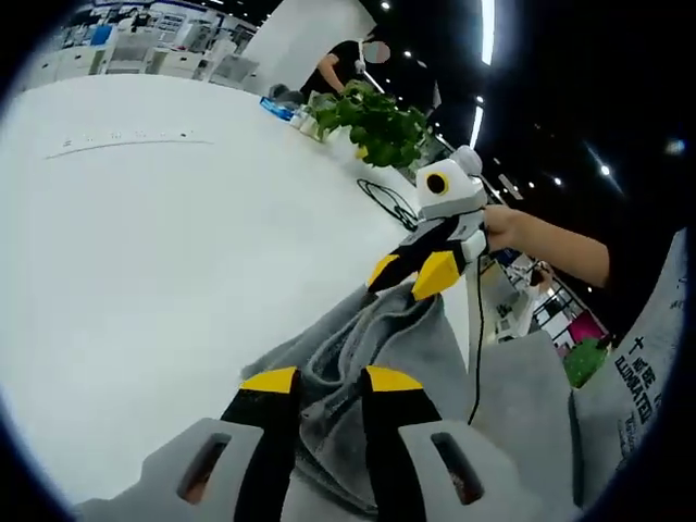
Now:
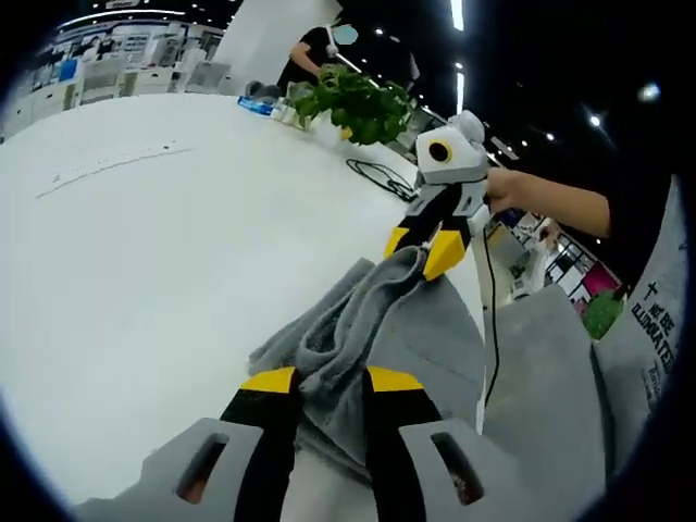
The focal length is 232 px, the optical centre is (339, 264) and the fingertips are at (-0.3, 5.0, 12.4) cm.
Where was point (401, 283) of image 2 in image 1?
[402, 317]
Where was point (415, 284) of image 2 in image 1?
[415, 322]
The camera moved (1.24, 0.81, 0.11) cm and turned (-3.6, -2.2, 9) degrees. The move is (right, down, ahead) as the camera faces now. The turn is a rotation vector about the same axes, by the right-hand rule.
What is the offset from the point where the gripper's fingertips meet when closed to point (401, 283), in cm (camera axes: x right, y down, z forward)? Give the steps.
Same point in image 1: (402, 317)
Lens distortion: small
Without the rotation = (402, 317) rotated by (3.6, 2.2, -9) degrees = (417, 291)
Parallax in x = 417 − 401 = 16 px
Pixels from centre = 417 − 339 = 78 px
Depth = (focal length × move right − pixels from centre × move ahead) ÷ parallax = (232 × 1.24 − 78 × 0.11) ÷ 16 = (287.68 − 8.58) ÷ 16 = 279.1 ÷ 16 = 17.4 cm
Right of the camera ≈ 4.8 cm
Down from the camera ≈ 1.4 cm
Offset = (right, down, depth) − fingertips = (4.8, 1.4, 17.4) − (-0.3, 5.0, 12.4) = (5.1, -3.6, 5.0) cm
Would the fingertips close on that exact spot? no
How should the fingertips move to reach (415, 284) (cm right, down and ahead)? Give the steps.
Same point in image 1: (415, 322)
Lens distortion: too large to triangulate
Depth by eye ≈ 18.2 cm
Right of the camera ≈ 6.2 cm
Down from the camera ≈ 1.6 cm
Offset = (right, down, depth) − fingertips = (6.2, 1.6, 18.2) − (-0.3, 5.0, 12.4) = (6.5, -3.4, 5.8) cm
Would the fingertips close on that exact spot? no
